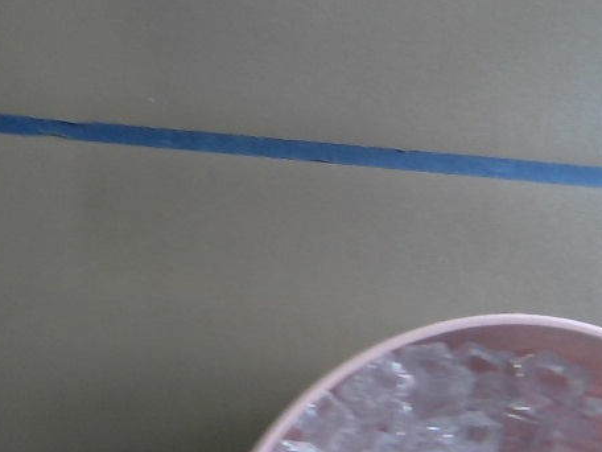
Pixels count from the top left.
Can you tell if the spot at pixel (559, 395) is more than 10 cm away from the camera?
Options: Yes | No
Yes
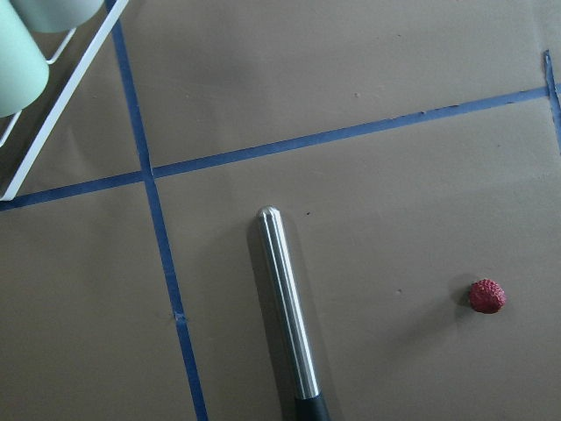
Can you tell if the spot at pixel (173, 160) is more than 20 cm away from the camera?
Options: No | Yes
Yes
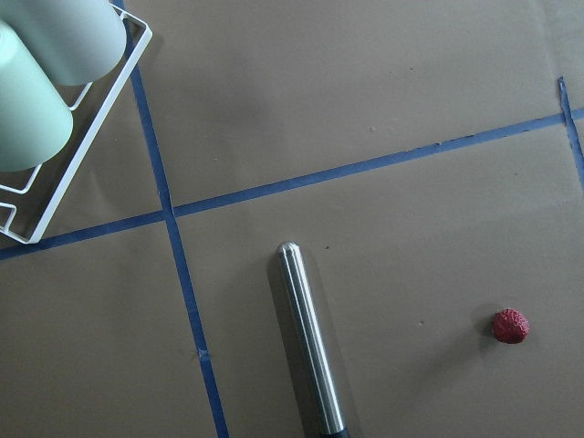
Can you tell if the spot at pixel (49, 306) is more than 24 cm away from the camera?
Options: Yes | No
Yes
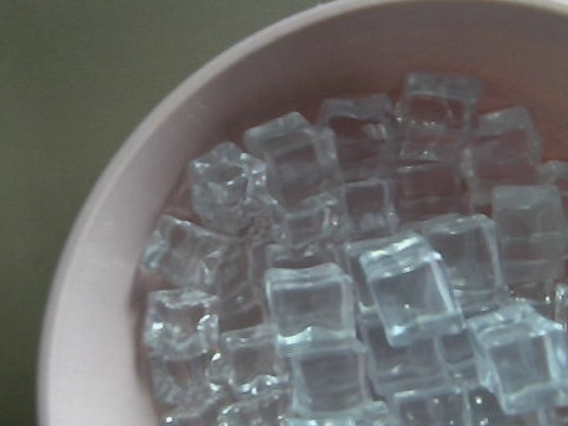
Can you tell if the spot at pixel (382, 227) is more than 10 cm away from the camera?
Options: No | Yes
Yes
